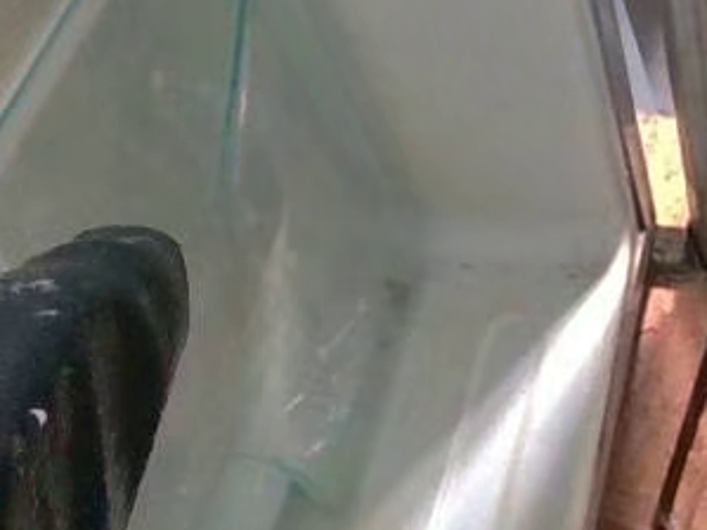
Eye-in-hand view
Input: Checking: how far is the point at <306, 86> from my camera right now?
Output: 29.9 cm
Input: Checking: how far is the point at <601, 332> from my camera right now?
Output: 34.3 cm
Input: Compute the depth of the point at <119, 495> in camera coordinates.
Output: 8.5 cm
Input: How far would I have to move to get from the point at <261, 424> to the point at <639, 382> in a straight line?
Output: 15.8 cm
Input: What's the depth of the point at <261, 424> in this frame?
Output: 31.1 cm
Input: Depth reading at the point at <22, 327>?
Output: 7.3 cm
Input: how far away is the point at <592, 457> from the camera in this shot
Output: 32.3 cm
